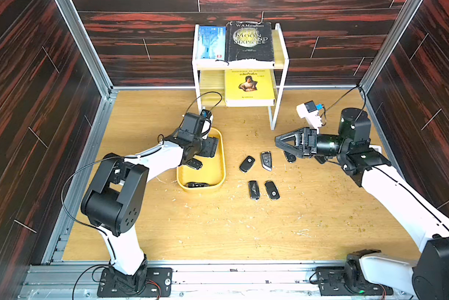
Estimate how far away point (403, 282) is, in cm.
51.9
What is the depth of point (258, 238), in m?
0.83
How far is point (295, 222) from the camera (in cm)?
86.4
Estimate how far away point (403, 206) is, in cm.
49.3
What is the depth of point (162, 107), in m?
1.17
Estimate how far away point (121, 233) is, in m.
0.49
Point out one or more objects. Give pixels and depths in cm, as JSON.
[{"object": "yellow book", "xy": [243, 88], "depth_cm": 96.6}, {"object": "aluminium rail frame", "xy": [277, 285], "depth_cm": 76.6}, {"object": "blue book", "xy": [213, 49], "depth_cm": 86.3}]
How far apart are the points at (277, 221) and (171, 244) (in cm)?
34.1
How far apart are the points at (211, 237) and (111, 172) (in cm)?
46.3
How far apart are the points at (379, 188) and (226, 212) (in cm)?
47.9
